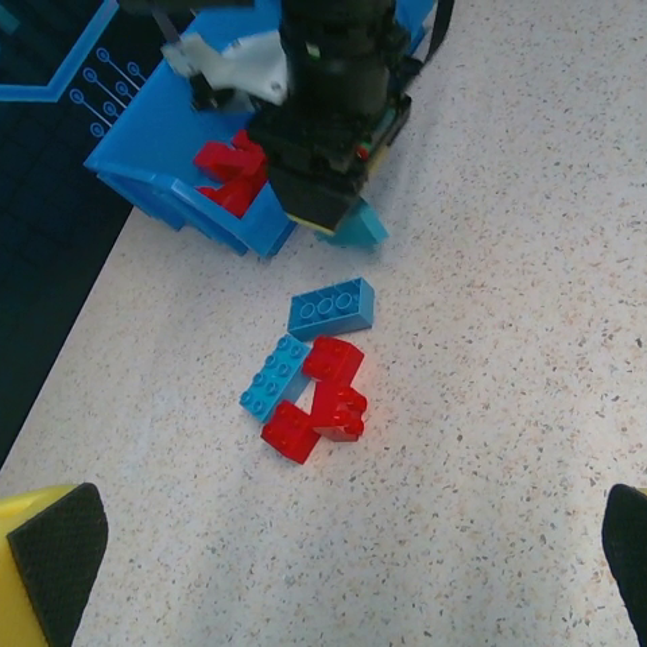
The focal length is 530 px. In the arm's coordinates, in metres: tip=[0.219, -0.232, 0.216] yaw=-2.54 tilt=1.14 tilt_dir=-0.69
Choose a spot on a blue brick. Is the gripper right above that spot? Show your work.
Blue brick: pixel (333, 310)
Spot straight below the gripper: (582, 614)
Gap right in the image ≈ -0.124 m
Gap up in the image ≈ 0.197 m
Image right, in the arm's axes = (cos(yaw), sin(yaw)) = (cos(-2.54), sin(-2.54)) = (-0.824, -0.566)
Image up, in the arm's axes = (-sin(yaw), cos(yaw)) = (0.566, -0.824)
Move = gap right × image right + gap up × image up = -0.124 × (-0.824, -0.566) + 0.197 × (0.566, -0.824) = (0.214, -0.092) m
Goal = tip + move = (0.219, -0.232) + (0.214, -0.092) = (0.433, -0.324) m
Distance to move = √(0.214² + (-0.092)²) = 0.233 m
Lined up (within 0.02 m)? 0.233 ≥ 0.02, so no
